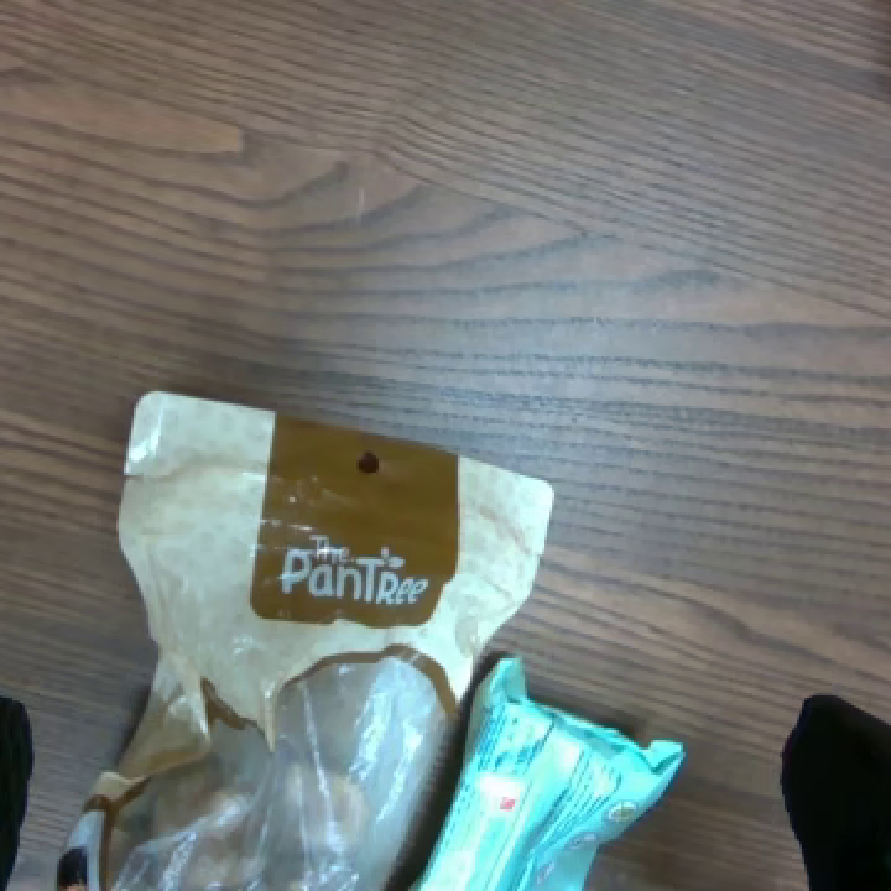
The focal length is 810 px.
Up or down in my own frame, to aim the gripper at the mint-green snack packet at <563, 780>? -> down
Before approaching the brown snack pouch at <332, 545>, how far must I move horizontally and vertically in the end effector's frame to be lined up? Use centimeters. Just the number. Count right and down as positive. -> [-2.0, 6.7]
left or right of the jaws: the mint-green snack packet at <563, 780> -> right
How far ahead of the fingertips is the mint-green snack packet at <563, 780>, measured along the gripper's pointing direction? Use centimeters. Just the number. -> 12.6
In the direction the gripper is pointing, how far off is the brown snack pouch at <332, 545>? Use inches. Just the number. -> 5.7
